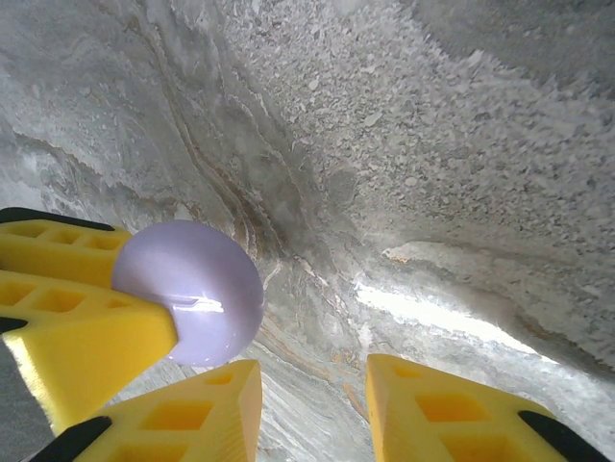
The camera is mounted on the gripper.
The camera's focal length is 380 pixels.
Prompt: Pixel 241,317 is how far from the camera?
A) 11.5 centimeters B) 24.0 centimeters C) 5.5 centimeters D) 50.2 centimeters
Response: A

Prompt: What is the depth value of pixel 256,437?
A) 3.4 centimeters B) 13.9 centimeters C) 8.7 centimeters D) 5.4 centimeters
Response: C

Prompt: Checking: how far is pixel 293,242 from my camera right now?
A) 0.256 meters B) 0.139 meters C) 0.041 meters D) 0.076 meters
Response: B

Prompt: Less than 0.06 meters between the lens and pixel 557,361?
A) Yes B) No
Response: B

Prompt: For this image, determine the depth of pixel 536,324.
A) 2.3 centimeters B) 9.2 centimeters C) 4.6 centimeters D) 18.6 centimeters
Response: B

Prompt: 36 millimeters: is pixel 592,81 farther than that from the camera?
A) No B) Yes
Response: B

